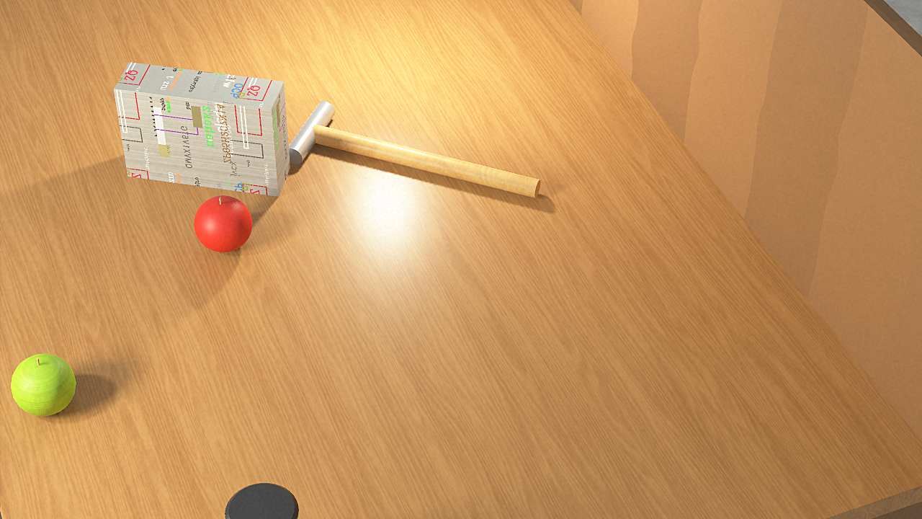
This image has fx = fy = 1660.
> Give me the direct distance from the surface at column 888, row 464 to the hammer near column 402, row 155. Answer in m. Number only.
0.76
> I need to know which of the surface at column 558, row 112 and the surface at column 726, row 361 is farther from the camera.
surface at column 558, row 112
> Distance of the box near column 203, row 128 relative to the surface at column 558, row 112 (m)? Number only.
0.51
